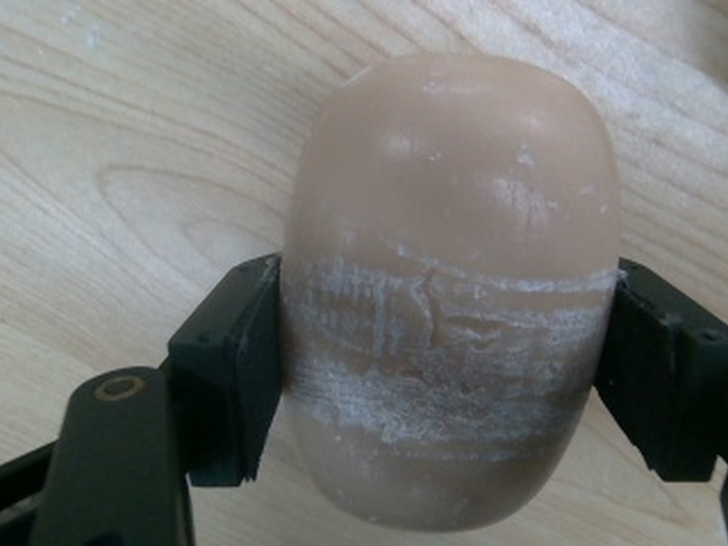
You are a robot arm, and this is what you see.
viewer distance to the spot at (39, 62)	10.8 centimeters.
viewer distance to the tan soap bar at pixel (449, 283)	7.1 centimeters.
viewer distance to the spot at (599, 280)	7.5 centimeters.
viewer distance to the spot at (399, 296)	7.3 centimeters.
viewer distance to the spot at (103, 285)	12.3 centimeters.
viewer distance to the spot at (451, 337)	7.3 centimeters.
